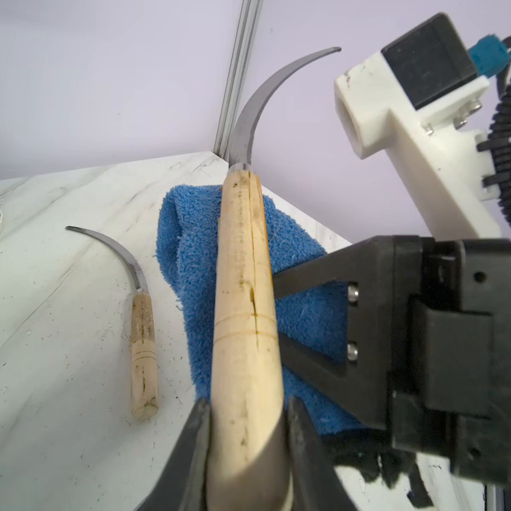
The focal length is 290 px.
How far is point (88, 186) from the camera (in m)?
0.489
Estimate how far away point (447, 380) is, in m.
0.079
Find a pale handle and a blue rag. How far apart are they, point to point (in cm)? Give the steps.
Pale handle: pixel (144, 360), depth ~ 27.1 cm
Blue rag: pixel (311, 313), depth ~ 12.8 cm
Difference in the image plane ~ 14.6 cm
Depth difference = 27.1 - 12.8 = 14.3 cm
Total distance = sqrt(difference in the image plane**2 + depth difference**2) = sqrt(14.6**2 + 14.3**2) = 20.4 cm
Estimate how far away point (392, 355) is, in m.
0.101
